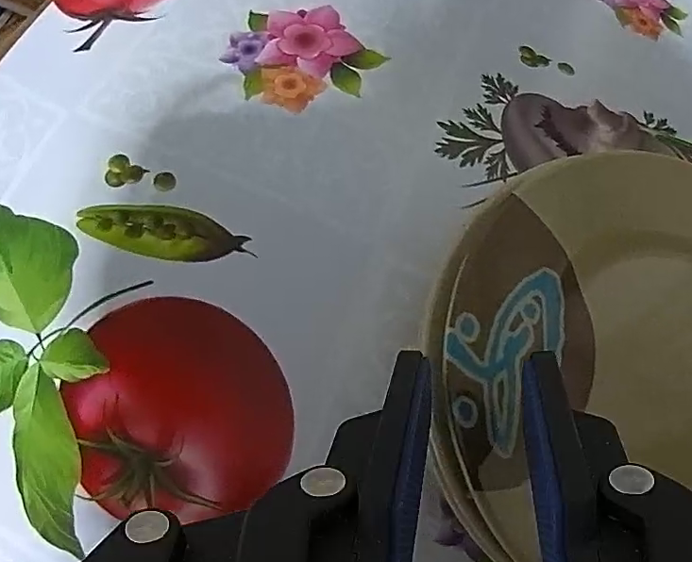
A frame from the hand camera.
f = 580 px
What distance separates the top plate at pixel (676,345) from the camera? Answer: 5.8 inches
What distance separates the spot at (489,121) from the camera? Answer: 8.0 inches
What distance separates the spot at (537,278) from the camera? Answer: 5.6 inches
